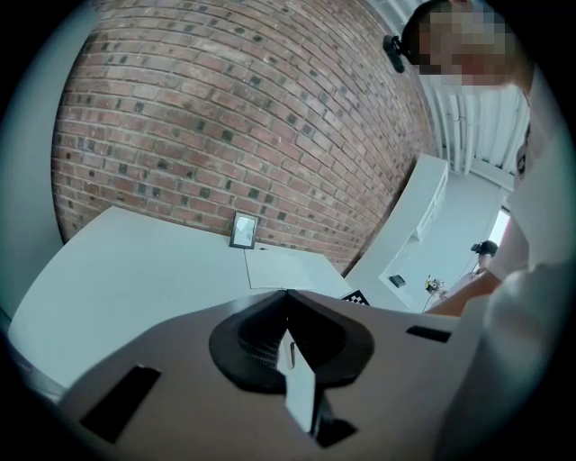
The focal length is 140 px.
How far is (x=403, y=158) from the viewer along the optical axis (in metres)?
0.839

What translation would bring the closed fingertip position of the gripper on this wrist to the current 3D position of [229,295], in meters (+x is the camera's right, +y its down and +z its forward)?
(-0.173, 0.143, 0.242)

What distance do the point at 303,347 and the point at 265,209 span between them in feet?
1.933

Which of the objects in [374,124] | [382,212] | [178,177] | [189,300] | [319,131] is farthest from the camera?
[382,212]

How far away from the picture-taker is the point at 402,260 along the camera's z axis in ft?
4.470

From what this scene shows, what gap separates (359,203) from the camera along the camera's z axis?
0.878 m

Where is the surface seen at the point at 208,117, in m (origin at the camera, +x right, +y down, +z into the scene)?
(-0.274, -0.386, 0.357)

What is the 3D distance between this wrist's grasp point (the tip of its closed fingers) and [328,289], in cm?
57.9

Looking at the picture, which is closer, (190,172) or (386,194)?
(190,172)

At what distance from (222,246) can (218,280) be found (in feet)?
0.610

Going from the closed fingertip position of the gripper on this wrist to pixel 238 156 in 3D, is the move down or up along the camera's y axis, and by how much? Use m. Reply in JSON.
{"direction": "up", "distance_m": 0.330}

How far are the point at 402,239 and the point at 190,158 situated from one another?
1.423 m

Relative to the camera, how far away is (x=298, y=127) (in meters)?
0.490

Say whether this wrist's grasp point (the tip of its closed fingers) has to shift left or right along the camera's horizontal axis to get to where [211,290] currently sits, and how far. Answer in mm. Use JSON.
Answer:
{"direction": "left", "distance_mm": 220}

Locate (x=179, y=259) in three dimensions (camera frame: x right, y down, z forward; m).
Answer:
(-0.340, 0.101, 0.360)

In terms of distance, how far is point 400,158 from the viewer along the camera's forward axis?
826 millimetres

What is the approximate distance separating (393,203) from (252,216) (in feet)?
4.124

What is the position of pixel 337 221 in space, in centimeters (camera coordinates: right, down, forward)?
(34.0, -4.6, 87.4)

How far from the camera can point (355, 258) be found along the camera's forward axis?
1.268 metres

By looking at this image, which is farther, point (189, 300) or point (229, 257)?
point (229, 257)

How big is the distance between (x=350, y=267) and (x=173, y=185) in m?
1.554

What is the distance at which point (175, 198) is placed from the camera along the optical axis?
446 millimetres

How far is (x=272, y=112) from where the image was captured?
425mm

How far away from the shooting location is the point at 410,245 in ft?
4.194

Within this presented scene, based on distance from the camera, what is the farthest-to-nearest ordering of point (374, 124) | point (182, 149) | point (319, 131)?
point (374, 124) → point (319, 131) → point (182, 149)

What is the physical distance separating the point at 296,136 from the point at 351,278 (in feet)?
4.160

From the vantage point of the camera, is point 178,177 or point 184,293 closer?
point 184,293
